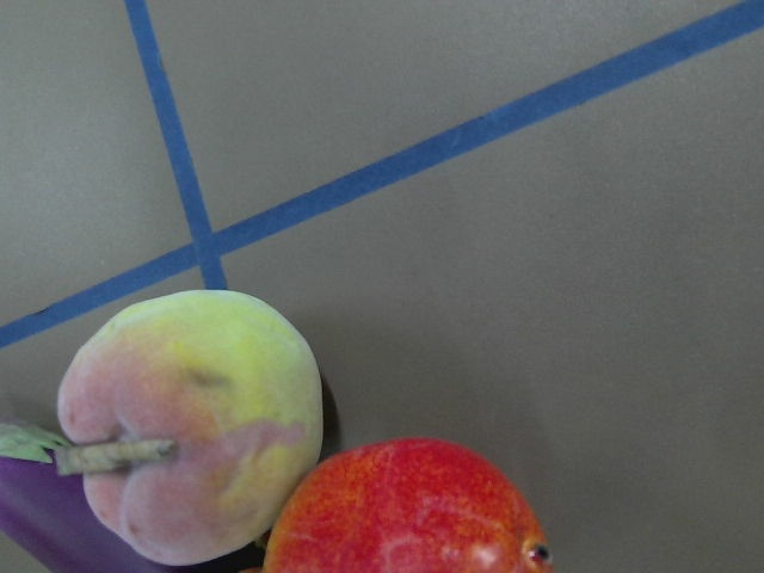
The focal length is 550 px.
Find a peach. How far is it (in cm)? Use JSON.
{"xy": [196, 418], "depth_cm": 14.8}
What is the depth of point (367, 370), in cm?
20.1
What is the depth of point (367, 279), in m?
0.202
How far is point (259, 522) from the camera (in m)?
0.159
